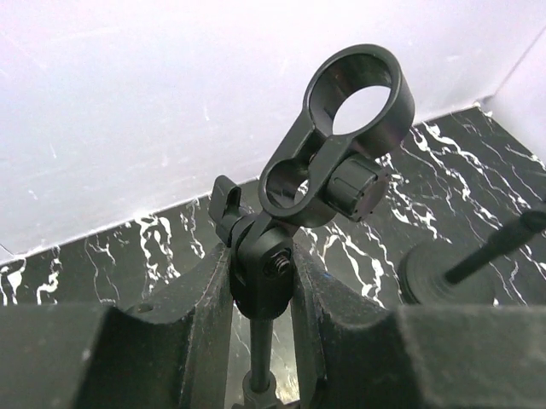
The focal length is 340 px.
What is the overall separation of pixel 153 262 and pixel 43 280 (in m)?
0.12

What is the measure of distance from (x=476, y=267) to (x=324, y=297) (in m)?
0.34

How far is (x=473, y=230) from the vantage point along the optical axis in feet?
1.49

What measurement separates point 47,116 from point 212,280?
27.8cm

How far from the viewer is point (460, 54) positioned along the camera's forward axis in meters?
0.48

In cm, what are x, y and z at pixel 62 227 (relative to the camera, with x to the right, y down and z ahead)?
(-24.2, 2.4, 39.3)

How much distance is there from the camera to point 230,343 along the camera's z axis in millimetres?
359

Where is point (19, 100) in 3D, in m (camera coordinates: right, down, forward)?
(-0.200, -0.087, 0.267)

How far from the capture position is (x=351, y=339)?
46 millimetres

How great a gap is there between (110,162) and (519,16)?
1.904 feet

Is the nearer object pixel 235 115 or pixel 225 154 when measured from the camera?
pixel 235 115

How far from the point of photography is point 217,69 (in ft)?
1.07

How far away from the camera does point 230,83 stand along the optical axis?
1.128 feet

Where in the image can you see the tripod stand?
[317,165]

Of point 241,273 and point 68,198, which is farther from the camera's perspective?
point 68,198

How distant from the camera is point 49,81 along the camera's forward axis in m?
0.27

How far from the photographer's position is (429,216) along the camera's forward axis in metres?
0.46

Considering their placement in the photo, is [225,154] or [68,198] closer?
[68,198]
